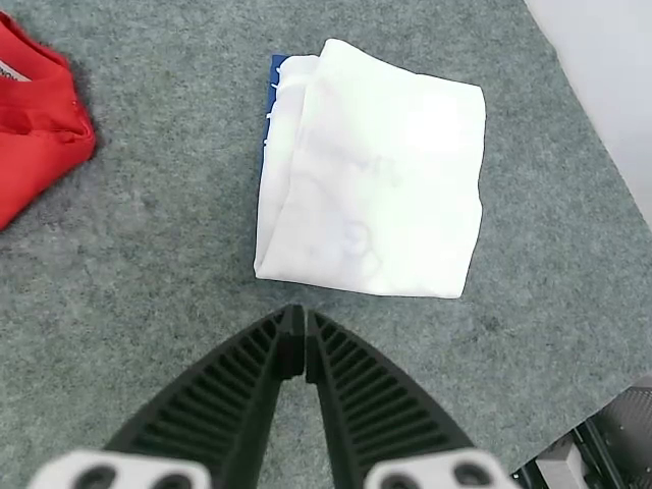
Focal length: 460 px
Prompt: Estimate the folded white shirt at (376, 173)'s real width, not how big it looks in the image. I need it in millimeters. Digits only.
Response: 149

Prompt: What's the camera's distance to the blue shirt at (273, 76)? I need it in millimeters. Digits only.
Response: 347

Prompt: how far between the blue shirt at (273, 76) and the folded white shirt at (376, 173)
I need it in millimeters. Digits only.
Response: 117

